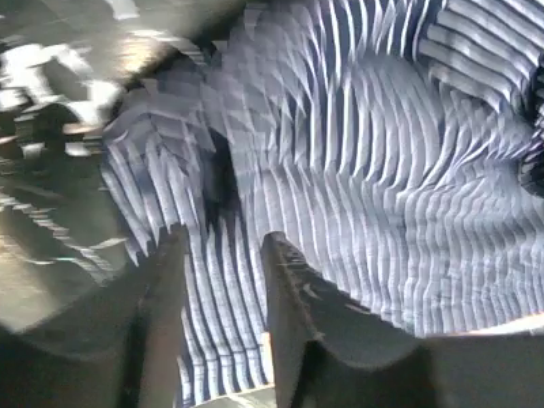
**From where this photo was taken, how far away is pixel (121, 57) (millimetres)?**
196 millimetres.

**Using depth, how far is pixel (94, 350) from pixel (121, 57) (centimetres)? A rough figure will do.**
16 centimetres.

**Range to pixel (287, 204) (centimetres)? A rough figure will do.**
23 centimetres.

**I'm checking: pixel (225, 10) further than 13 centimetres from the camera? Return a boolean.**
True

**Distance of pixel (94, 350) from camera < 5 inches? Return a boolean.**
True

